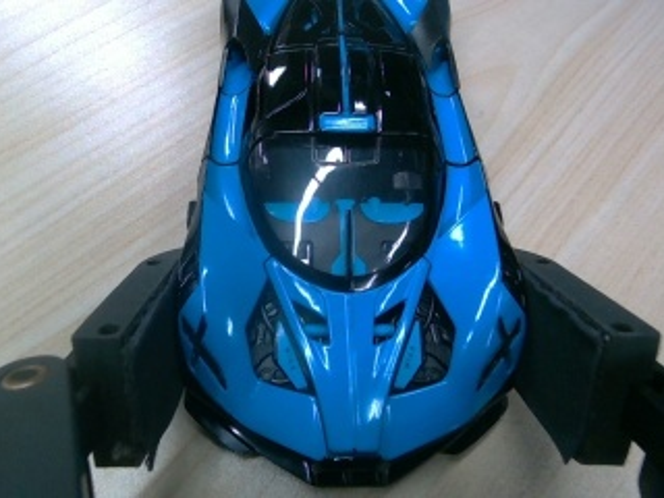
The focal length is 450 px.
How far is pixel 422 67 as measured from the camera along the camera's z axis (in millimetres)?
100

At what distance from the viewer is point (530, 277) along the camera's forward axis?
8.3 cm

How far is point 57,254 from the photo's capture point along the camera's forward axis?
11.2 cm

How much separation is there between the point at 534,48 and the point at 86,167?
0.157 metres

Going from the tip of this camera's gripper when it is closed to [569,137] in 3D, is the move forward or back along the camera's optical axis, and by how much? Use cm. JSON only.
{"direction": "forward", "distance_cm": 3.0}

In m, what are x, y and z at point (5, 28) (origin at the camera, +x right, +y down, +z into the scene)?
(-0.120, -0.081, 0.156)

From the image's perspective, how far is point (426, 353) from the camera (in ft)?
0.245

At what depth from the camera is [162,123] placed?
0.449 ft

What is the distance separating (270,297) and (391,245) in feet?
0.076

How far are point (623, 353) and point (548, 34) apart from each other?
14.7cm

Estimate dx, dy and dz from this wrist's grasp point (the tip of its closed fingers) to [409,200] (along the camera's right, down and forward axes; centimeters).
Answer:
(1.3, -1.7, -3.0)

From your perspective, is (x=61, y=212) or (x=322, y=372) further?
(x=61, y=212)

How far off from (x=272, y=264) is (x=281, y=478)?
4.5 cm

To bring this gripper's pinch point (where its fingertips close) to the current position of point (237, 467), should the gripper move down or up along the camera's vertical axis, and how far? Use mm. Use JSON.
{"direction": "down", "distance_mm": 37}

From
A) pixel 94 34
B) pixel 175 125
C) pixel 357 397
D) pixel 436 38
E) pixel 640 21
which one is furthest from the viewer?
pixel 640 21

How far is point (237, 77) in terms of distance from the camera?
100 millimetres

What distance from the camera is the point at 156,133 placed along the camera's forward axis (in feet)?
0.441

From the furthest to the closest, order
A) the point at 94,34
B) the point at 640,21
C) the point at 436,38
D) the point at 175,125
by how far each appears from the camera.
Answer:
1. the point at 640,21
2. the point at 94,34
3. the point at 175,125
4. the point at 436,38

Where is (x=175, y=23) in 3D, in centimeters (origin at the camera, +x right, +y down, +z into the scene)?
(-5.8, -8.3, 16.2)

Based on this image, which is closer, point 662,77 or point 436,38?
point 436,38

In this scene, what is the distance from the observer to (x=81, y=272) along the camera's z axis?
0.359 ft

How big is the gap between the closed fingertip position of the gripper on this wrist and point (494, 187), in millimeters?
55

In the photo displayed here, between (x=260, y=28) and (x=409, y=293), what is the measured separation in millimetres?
73

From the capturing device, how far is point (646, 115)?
0.151m

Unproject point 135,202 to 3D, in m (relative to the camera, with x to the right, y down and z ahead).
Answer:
(-0.054, -0.013, 0.121)

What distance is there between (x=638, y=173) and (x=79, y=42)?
0.188 metres

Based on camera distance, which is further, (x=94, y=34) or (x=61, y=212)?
(x=94, y=34)
